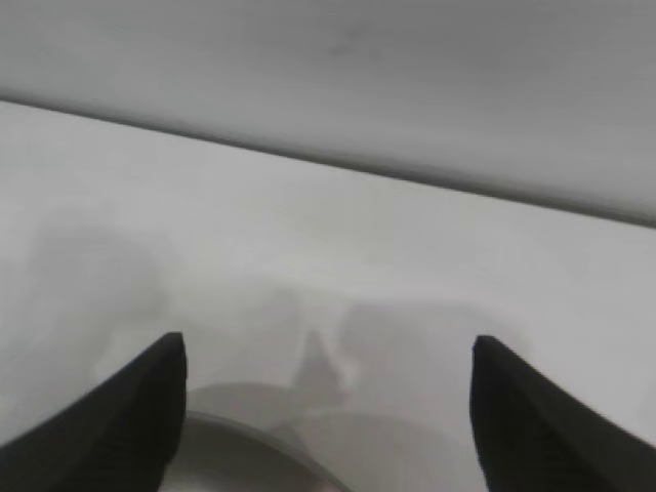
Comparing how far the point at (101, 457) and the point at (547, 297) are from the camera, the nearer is the point at (101, 457).
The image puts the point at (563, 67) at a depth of 249 millimeters.
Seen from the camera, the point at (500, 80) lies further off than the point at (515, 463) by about 170 millimeters.
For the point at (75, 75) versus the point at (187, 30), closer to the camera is the point at (187, 30).
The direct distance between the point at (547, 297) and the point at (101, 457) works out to 261 millimeters.
